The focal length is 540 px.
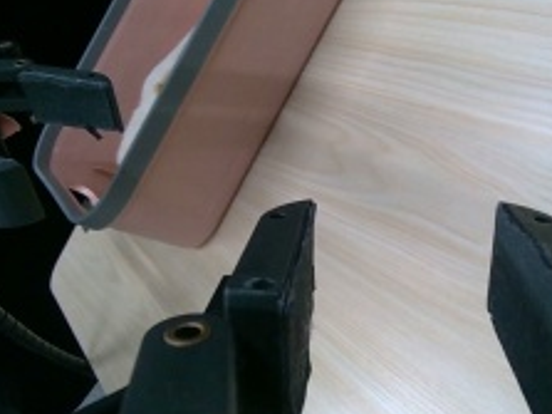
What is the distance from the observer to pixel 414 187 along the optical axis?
28.6 cm

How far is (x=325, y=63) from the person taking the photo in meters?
0.388

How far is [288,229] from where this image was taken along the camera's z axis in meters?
0.090

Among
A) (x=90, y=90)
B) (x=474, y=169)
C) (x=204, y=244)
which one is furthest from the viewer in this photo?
(x=204, y=244)

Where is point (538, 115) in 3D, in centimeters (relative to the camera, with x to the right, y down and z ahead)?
(12.6, -4.4, 24.4)

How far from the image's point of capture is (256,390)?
75 millimetres

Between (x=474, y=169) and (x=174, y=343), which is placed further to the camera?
(x=474, y=169)

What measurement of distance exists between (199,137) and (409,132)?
5.71 inches

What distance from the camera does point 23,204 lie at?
0.633 ft

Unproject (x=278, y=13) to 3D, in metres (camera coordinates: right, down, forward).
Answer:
(0.002, -0.133, 0.372)

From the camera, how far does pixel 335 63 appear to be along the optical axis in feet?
1.245

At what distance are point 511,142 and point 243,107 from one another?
19.5 cm

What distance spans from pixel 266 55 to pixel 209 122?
0.062 meters

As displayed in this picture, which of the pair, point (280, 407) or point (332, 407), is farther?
point (332, 407)

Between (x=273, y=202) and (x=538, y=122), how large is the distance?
18.6 centimetres

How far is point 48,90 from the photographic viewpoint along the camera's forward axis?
0.238 m

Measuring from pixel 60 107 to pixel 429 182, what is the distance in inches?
7.03

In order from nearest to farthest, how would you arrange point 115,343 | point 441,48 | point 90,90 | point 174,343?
point 174,343 → point 90,90 → point 441,48 → point 115,343

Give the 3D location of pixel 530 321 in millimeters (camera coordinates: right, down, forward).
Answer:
(40, 18, 79)

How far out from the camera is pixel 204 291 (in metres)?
0.397

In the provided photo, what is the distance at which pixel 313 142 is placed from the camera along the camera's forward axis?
365 millimetres

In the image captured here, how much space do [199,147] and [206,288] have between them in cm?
10.1

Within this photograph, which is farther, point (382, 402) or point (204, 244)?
point (204, 244)
